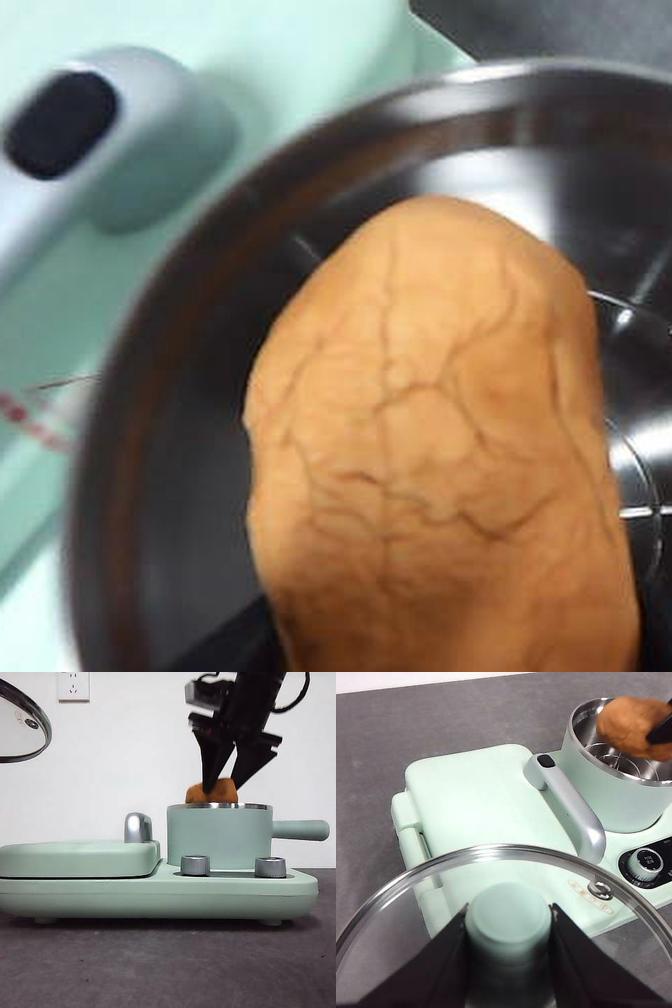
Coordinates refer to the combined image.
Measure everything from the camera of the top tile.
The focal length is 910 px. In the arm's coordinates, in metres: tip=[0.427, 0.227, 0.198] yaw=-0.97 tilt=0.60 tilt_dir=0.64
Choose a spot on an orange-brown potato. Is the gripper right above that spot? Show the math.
Orange-brown potato: pixel (444, 523)
Going straight down, the gripper lands at: (464, 618)
Error right in the picture ≈ -0.003 m
Error up in the picture ≈ 0.010 m
Picture right, in the arm's axes = (cos(yaw), sin(yaw)) = (cos(-0.97), sin(-0.97)) = (0.565, -0.825)
Picture up, in the arm's axes = (-sin(yaw), cos(yaw)) = (0.825, 0.565)
Move = error right × picture right + error up × picture up = -0.003 × (0.565, -0.825) + 0.010 × (0.825, 0.565) = (0.007, 0.008) m
Target = tip + move = (0.427, 0.227) + (0.007, 0.008) = (0.434, 0.235) m
Distance to move = √(0.007² + 0.008²) = 0.011 m
Lined up (within 0.02 m)? 0.011 < 0.02, so yes
